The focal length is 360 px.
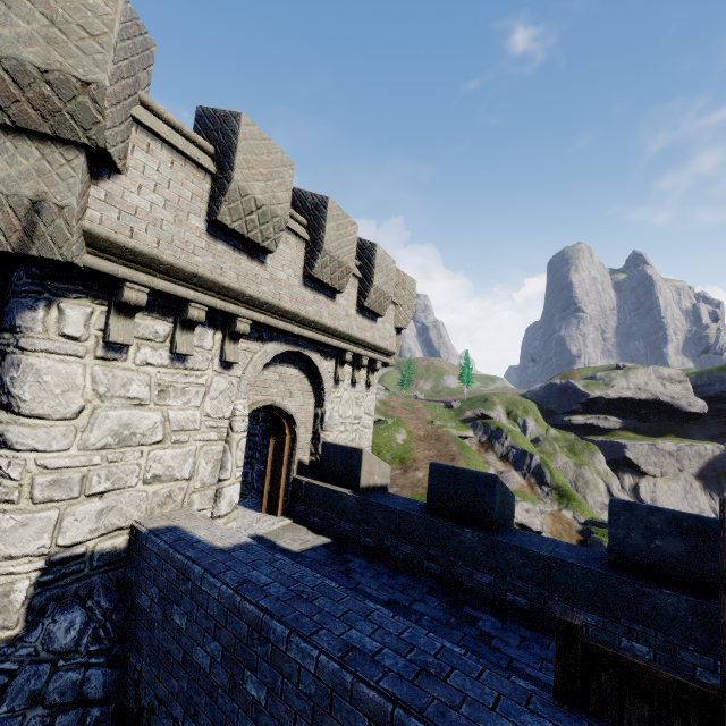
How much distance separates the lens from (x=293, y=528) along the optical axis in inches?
334

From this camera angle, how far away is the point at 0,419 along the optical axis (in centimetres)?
443

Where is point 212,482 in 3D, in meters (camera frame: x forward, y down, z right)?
(6.77, 2.23, -2.80)

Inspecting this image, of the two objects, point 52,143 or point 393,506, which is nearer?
point 52,143

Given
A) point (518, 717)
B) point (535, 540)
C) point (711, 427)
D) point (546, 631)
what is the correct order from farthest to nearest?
1. point (711, 427)
2. point (535, 540)
3. point (546, 631)
4. point (518, 717)

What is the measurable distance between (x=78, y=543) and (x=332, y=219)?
7.26 meters

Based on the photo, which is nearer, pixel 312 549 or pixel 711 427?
pixel 312 549

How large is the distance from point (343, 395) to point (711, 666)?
8462mm

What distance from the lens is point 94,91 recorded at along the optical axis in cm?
402

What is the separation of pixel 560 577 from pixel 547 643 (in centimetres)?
88

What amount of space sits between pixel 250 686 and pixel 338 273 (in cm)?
741

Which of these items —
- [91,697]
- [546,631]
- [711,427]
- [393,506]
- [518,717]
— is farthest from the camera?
[711,427]

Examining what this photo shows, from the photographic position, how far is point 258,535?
25.7 feet

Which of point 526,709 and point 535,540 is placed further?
point 535,540

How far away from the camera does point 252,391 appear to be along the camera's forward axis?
320 inches

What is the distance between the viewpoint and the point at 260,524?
8430 mm

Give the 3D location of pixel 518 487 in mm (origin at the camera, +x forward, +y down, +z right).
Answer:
(45312, 15505, 19470)

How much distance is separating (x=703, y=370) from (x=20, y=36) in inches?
3711

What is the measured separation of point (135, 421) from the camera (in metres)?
5.48

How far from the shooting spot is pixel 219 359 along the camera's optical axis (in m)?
6.79

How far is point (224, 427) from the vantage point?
22.8 ft

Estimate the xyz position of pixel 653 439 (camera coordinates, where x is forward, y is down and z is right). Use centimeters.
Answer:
(6250, 1318, 5010)

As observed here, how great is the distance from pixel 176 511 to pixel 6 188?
4901 millimetres
